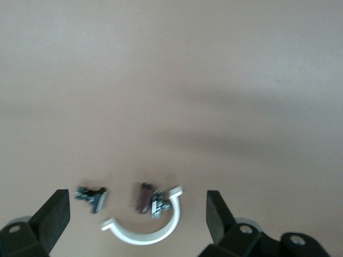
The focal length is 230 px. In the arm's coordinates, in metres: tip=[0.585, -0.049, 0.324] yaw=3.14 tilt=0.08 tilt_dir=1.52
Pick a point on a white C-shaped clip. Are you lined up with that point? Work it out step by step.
White C-shaped clip: at (144, 238)
Spot straight below the gripper: (148, 118)
Error right in the picture ≈ -0.017 m
Error up in the picture ≈ -0.283 m
Picture right, in the arm's axes = (cos(yaw), sin(yaw)) = (cos(3.14), sin(3.14)) = (-1.000, 0.002)
Picture up, in the arm's axes = (-sin(yaw), cos(yaw)) = (-0.002, -1.000)
Move = error right × picture right + error up × picture up = -0.017 × (-1.000, 0.002) + (-0.283) × (-0.002, -1.000) = (0.018, 0.283) m
Goal = tip + move = (0.585, -0.049) + (0.018, 0.283) = (0.603, 0.234) m
Distance to move = √(0.018² + 0.283²) = 0.284 m
Lined up (within 0.02 m)? 0.284 ≥ 0.02, so no
